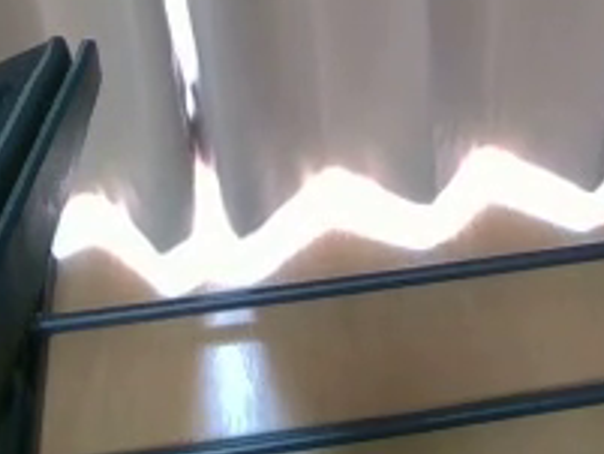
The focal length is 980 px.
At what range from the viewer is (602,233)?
1017 mm

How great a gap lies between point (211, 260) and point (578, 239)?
37.6 cm

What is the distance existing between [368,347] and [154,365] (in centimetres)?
19.8

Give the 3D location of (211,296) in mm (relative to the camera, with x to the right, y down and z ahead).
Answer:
(-87, 64, 988)

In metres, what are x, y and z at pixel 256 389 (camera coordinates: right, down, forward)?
(-0.040, 0.144, 0.927)

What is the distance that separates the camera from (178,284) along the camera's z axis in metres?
1.011

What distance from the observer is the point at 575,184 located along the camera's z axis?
3.375 feet

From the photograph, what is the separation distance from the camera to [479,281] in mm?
987

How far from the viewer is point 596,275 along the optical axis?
983 millimetres

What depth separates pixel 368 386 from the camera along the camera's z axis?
91.8 centimetres

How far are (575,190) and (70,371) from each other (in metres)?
0.535

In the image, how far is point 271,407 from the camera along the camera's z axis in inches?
35.88

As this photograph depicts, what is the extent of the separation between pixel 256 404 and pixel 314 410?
5.1 centimetres

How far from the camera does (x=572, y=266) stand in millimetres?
994

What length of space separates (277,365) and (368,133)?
240mm

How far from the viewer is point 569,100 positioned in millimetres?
956

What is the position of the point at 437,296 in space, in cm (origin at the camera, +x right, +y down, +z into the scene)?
(13.3, 6.6, 97.9)
